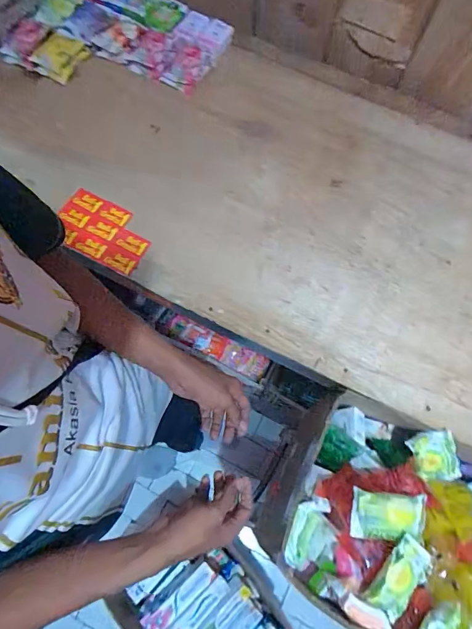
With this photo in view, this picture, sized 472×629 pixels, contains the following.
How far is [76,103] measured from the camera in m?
0.818

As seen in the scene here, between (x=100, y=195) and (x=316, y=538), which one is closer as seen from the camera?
(x=316, y=538)

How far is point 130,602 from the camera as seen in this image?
969mm

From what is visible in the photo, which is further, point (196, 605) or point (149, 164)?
point (196, 605)

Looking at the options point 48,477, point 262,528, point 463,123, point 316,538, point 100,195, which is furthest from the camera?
point 262,528

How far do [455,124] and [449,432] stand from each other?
63.7 cm

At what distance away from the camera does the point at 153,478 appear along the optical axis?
4.209 feet

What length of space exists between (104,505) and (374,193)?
69.7 centimetres

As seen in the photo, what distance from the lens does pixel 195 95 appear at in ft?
2.750

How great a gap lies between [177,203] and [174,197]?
0.050 ft

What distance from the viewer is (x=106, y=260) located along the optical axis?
695mm

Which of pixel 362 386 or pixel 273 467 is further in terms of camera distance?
pixel 273 467

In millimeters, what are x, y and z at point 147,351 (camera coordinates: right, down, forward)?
(-113, 47, 508)

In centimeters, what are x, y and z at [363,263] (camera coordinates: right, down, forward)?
(23.1, -9.2, 72.1)

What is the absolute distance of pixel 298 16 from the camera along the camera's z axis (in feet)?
2.969

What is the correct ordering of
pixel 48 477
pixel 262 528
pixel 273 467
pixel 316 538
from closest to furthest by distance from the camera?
pixel 48 477
pixel 316 538
pixel 262 528
pixel 273 467

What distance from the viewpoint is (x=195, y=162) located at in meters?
0.775

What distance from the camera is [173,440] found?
1.271 metres

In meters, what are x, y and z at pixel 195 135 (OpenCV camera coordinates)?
(-0.080, -0.358, 0.796)

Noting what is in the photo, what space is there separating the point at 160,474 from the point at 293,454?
0.426m

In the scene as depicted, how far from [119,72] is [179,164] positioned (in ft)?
0.852

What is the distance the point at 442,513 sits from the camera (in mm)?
603

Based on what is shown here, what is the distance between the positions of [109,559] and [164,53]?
35.33 inches
